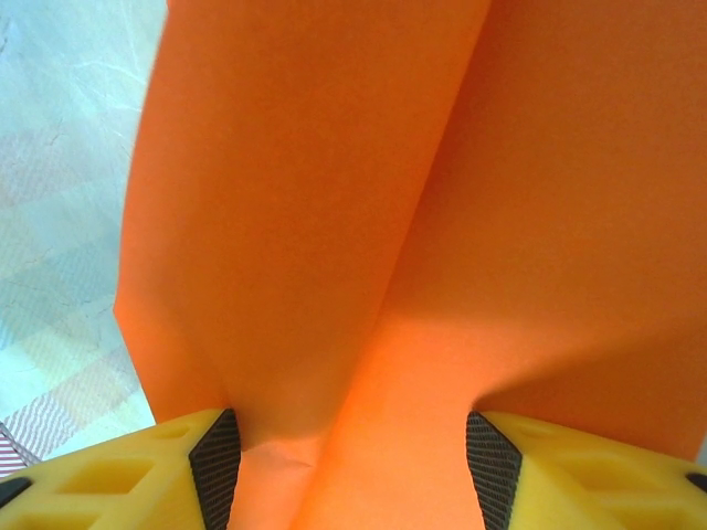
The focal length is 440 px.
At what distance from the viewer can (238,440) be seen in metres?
0.093

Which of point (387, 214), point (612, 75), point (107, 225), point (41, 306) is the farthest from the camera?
point (41, 306)

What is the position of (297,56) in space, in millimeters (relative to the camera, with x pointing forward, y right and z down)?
(66, -8, -32)

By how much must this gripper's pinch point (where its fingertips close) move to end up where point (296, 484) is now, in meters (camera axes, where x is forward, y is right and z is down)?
(0.019, -0.015, 0.021)

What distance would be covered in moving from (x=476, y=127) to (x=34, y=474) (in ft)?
0.277

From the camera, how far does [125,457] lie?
7.1 centimetres

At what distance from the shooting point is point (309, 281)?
8.3cm

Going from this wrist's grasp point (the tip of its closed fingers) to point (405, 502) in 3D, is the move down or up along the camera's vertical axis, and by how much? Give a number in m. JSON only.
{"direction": "down", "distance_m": 0.027}

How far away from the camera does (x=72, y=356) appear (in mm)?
236

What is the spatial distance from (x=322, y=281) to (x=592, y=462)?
0.054 m

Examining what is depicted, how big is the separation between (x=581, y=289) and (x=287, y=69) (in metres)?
0.057

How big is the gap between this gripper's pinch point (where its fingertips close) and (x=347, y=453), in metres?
0.023

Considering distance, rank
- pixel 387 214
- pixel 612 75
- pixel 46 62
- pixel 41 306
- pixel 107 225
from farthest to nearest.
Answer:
pixel 41 306 > pixel 107 225 > pixel 46 62 > pixel 387 214 > pixel 612 75

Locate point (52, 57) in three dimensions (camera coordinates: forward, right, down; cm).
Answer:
(11.6, -8.0, -5.6)

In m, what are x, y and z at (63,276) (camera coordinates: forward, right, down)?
(0.187, -0.124, 0.004)

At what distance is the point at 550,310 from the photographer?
0.070m

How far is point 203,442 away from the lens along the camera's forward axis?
7.5 cm

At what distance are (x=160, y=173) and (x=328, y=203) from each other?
33mm

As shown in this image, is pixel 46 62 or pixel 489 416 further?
pixel 46 62

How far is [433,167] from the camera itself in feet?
0.226

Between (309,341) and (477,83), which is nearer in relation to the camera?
(477,83)

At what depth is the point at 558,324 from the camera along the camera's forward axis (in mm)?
70

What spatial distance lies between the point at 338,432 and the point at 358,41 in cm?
8.7

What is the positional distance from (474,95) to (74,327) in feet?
0.722

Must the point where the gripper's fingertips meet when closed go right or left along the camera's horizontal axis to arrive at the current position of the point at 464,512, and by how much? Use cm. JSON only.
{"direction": "right", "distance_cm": 2.7}

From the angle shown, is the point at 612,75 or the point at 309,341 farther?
the point at 309,341

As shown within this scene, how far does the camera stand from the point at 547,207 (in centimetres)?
6.4
